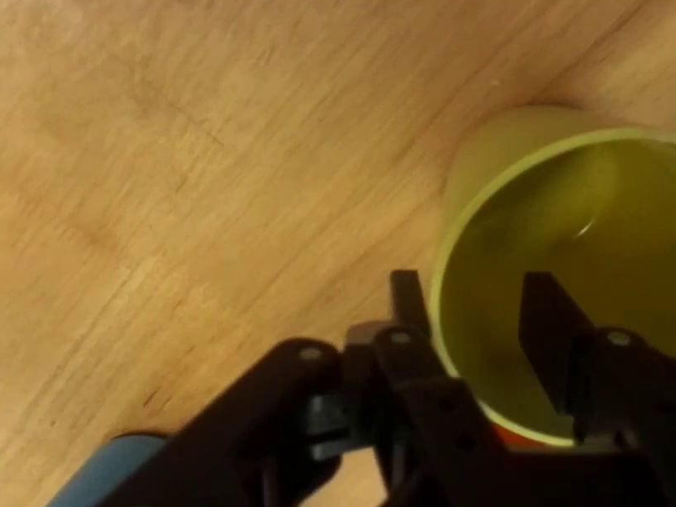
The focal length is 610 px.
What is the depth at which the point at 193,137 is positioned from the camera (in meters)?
0.211

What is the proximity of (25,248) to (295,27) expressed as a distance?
0.133 m

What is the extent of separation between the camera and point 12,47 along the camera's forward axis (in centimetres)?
20.5

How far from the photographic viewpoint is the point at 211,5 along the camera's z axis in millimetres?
193

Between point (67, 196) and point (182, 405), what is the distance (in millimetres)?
97

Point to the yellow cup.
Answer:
(625, 270)

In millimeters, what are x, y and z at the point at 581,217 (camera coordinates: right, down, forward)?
(82, -12, 202)

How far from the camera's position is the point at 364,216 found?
21.7 centimetres

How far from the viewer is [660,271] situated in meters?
0.168

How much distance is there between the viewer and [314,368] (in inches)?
4.51

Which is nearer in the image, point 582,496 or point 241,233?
point 582,496

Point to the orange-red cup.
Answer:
(514, 440)

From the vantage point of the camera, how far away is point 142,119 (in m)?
0.210

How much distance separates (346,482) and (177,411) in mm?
79

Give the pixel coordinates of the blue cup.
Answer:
(100,487)

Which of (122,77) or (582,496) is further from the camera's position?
(122,77)

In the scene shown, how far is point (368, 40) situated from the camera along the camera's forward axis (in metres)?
0.192

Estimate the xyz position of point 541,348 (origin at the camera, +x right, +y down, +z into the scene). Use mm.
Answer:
(51, 24, 153)

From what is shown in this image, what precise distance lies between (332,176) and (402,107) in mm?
34

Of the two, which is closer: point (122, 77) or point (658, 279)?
point (658, 279)
